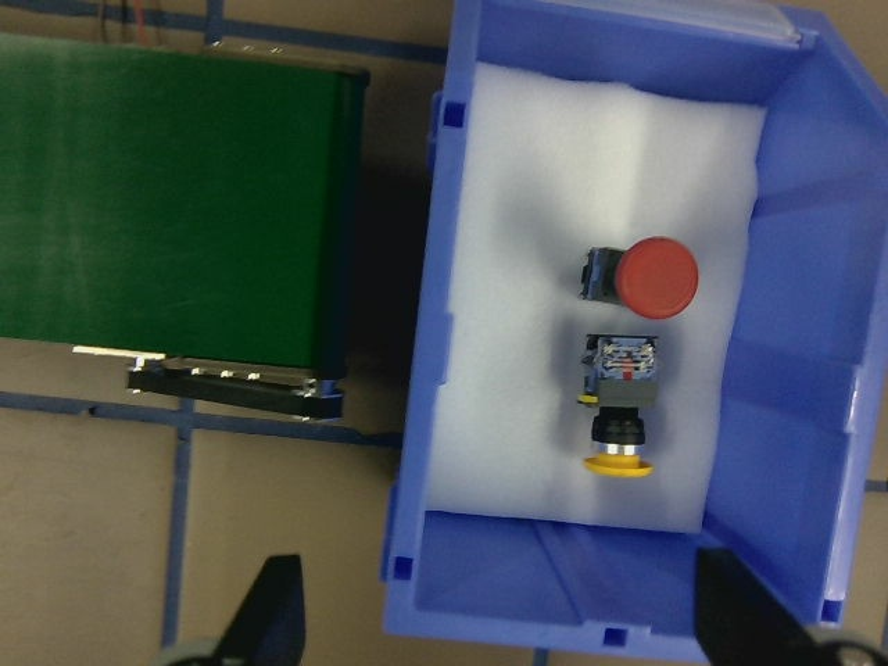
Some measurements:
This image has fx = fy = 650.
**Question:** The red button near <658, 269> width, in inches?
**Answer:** 1.5 in

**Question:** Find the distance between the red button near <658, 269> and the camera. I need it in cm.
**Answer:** 30.0 cm

